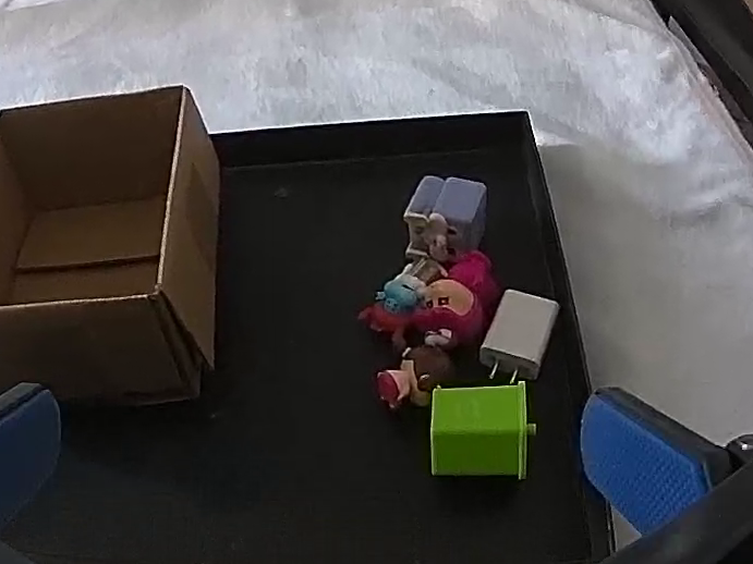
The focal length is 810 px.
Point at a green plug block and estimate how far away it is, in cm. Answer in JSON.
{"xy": [478, 429], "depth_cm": 38.4}
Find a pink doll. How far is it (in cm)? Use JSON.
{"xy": [456, 299], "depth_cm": 46.6}
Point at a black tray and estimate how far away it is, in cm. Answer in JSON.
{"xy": [296, 512], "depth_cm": 40.9}
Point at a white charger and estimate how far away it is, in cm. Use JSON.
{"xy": [520, 334], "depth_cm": 45.8}
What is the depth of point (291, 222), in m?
0.581
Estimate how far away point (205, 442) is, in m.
0.449
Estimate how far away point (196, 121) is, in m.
0.558
